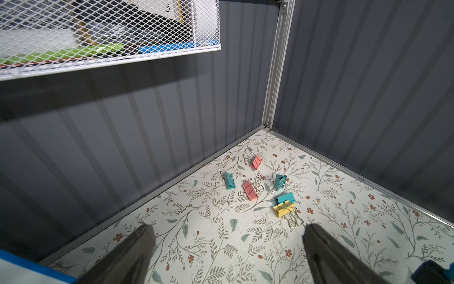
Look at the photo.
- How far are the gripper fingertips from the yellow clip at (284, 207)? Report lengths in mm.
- Looks like 360 mm.
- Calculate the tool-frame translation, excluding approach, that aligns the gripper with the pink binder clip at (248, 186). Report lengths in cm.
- Move 6 cm to the right and 24 cm down.
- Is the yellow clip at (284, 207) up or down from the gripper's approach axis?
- In the gripper's own frame, the vertical direction toward the yellow clip at (284, 207) is down.
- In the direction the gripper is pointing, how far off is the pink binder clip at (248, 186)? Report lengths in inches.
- I'd say 12 in.
